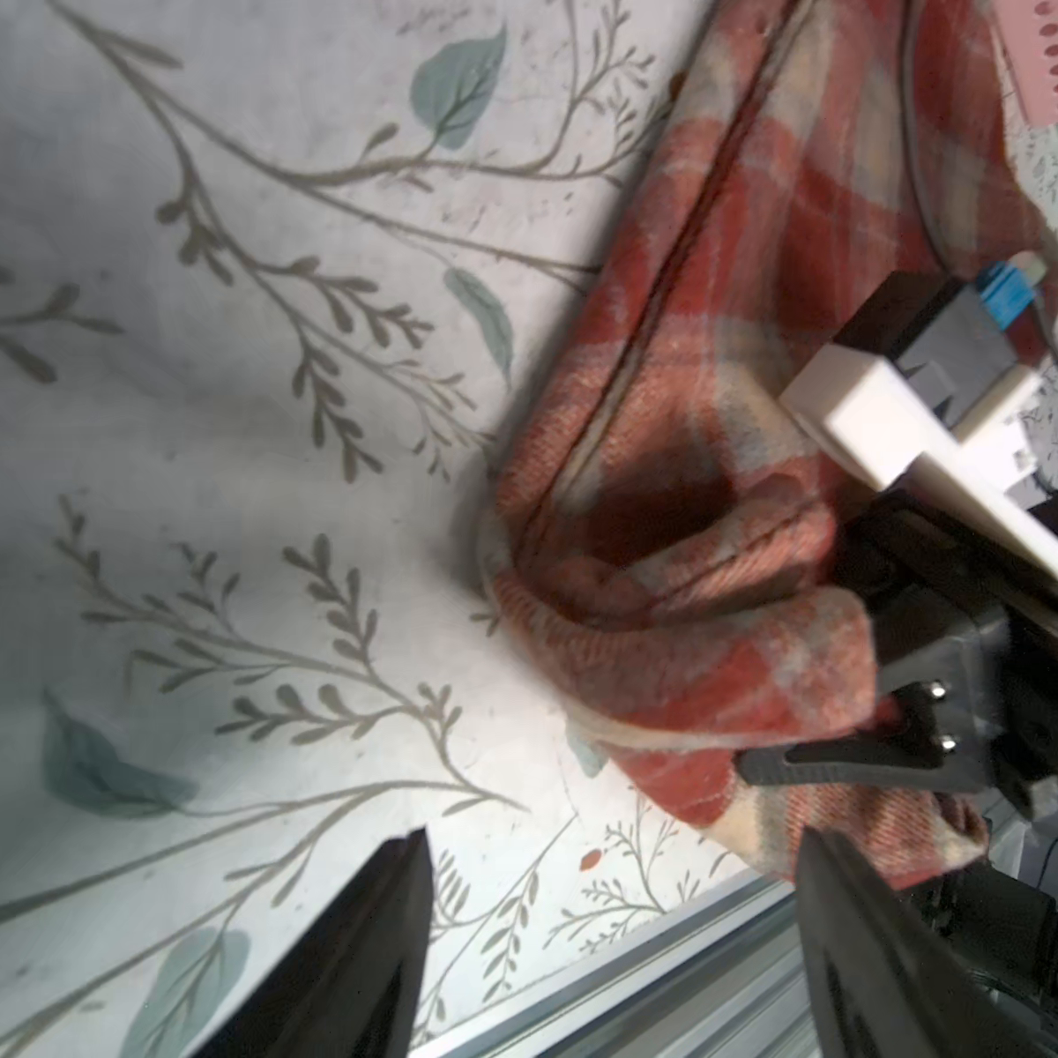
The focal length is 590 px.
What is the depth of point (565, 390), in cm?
14.0
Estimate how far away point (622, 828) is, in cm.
18.5
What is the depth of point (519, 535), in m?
0.138
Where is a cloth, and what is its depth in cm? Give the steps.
Pixel: (670, 504)
Edges: (679, 99), (748, 861)
Size in pixels = sqrt((748 - 679)^2 + (861 - 99)^2) = 765 px
Physical size ≈ 21.6 cm
Distance = focal length * physical size / size in pixels = 590 * 21.6 / 765 = 16.7 cm
